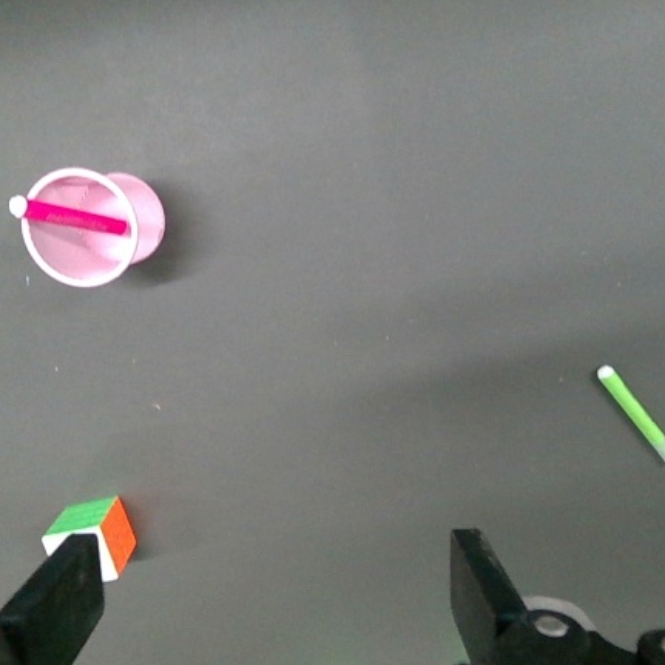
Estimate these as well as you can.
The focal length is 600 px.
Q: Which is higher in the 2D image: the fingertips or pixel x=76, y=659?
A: The fingertips.
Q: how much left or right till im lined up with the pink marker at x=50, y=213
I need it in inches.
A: Left 7.6 inches.
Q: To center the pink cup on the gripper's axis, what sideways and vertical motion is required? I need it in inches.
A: Left 7.8 inches and up 4.2 inches.
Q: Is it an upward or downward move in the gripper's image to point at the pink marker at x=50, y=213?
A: Up.
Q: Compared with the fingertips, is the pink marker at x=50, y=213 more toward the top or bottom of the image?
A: Top.
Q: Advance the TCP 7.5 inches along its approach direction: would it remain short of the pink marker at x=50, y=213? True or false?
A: True.
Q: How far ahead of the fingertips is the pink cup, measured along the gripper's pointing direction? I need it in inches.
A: 14.2 inches.
